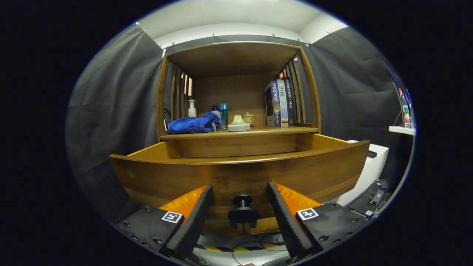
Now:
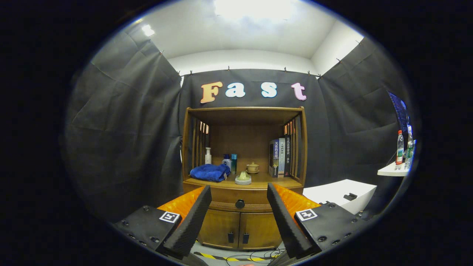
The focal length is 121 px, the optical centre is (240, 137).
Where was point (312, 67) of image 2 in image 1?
[301, 38]
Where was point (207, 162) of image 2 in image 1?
[190, 115]
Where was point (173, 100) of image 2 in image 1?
[154, 69]
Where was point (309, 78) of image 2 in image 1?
[299, 44]
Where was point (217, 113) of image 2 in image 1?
[201, 54]
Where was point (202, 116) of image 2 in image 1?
[184, 62]
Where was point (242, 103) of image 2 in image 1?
hidden
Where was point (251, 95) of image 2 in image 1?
hidden
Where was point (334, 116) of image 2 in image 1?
[328, 80]
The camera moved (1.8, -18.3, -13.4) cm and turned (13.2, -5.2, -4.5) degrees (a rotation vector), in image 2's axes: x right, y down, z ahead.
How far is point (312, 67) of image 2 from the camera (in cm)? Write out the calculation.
Same point in image 1: (301, 38)
Lens distortion: too large to triangulate
Depth by eye ~ 169.8 cm
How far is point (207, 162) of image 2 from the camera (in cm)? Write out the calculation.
Same point in image 1: (190, 115)
Lens distortion: too large to triangulate
Depth by eye ~ 77.5 cm
